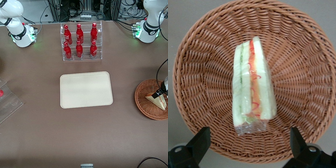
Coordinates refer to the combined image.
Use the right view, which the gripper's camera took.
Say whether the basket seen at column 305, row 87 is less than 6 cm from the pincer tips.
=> No
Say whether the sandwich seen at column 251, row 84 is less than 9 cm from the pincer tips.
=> Yes
